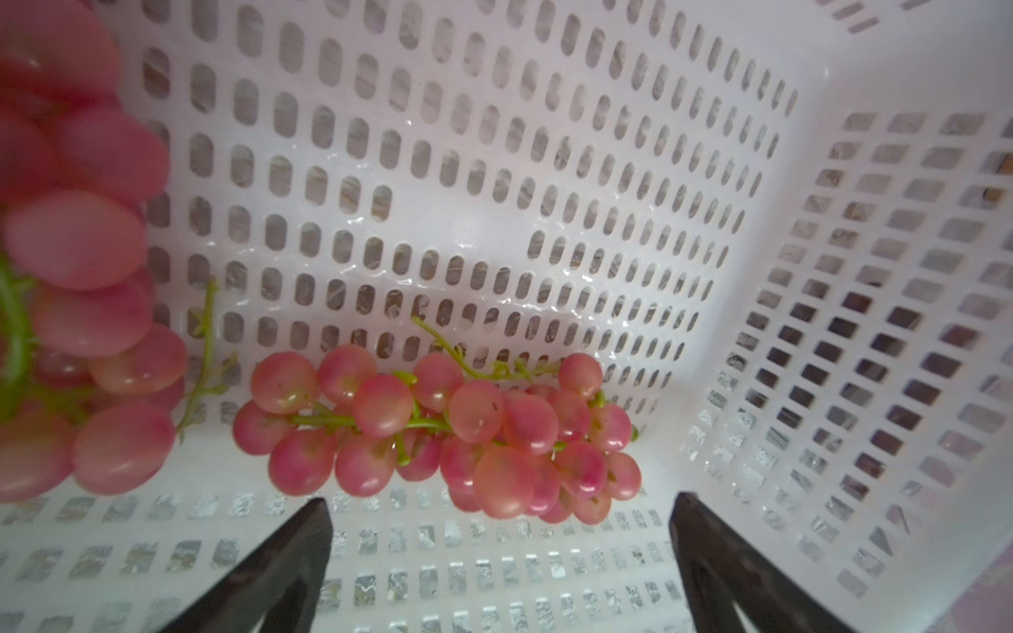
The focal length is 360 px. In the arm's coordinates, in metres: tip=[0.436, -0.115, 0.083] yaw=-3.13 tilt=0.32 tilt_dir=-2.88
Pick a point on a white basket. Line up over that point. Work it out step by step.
White basket: at (547, 165)
Where the gripper would land: (490, 476)
Offset right in the image ~ 0.037 m
Offset up in the image ~ 0.080 m
Image right, in the arm's axes = (cos(yaw), sin(yaw)) = (cos(-3.13), sin(-3.13)) = (-1.000, -0.012)
Image up, in the arm's axes = (-sin(yaw), cos(yaw)) = (0.012, -1.000)
Move = offset right * image right + offset up * image up = 0.037 * (-1.000, -0.012) + 0.080 * (0.012, -1.000) = (-0.036, -0.080) m
Goal = tip + move = (0.436, -0.115) + (-0.036, -0.080) = (0.400, -0.195) m
Length of the move = sqrt((-0.036)**2 + (-0.080)**2) = 0.088 m
Lined up before the move (within 0.02 m)? 0.088 >= 0.02, so no
